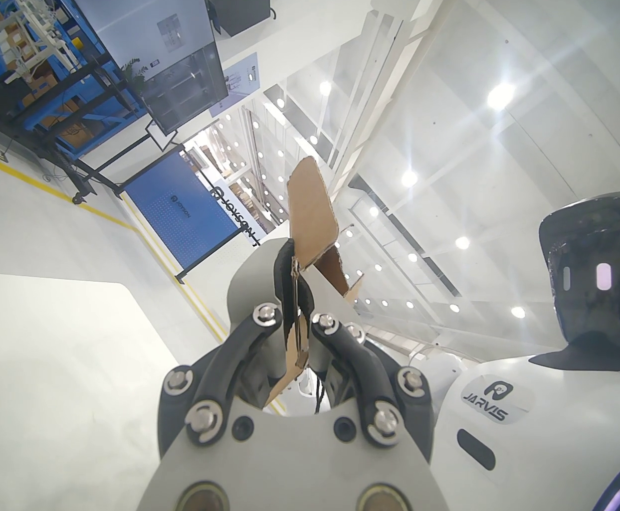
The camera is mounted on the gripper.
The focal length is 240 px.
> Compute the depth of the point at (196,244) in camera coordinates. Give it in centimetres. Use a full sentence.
The distance from the camera to the point at (196,244) is 314.7 centimetres.
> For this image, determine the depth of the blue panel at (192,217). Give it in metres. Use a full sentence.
Seen from the camera, the blue panel at (192,217) lies at a depth of 3.184 metres.
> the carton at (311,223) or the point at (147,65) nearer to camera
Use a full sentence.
In the depth comparison of the carton at (311,223) and the point at (147,65), the closer one is the carton at (311,223).
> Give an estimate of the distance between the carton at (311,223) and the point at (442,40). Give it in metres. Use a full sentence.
In the real scene, the carton at (311,223) and the point at (442,40) are separated by 5.048 metres, point to point.
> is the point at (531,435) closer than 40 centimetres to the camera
Yes
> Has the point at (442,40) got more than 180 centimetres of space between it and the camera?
Yes
